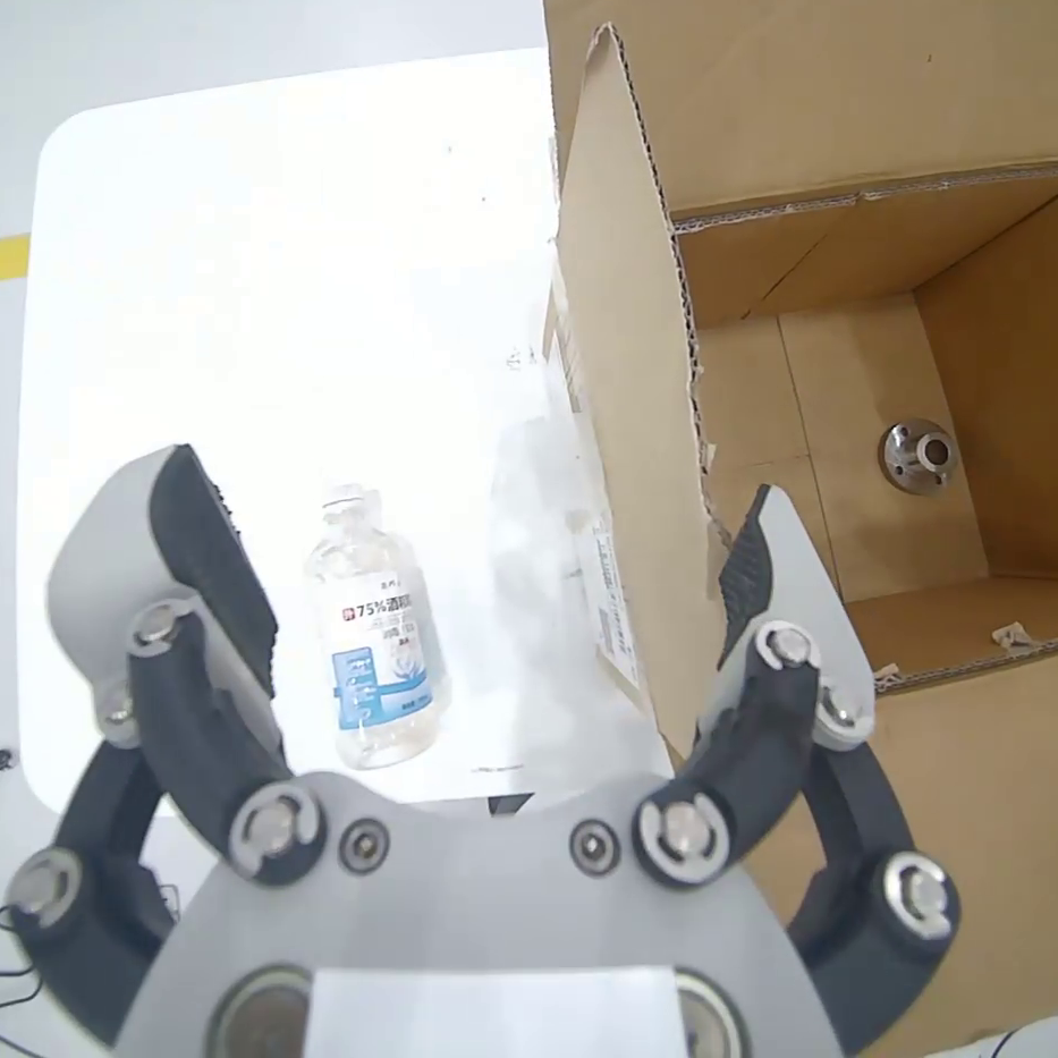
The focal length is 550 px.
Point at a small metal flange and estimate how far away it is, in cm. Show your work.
Position in the image: (919, 454)
Edges: (919, 420), (919, 494)
Apparent size = 494 - 420 = 74 px
Actual size ≈ 5.4 cm
Depth = focal length · actual size / apparent size = 550 · 5.4 / 74 = 40.1 cm
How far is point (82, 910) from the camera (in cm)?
6.0
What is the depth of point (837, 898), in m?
0.07
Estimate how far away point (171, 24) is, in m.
1.24
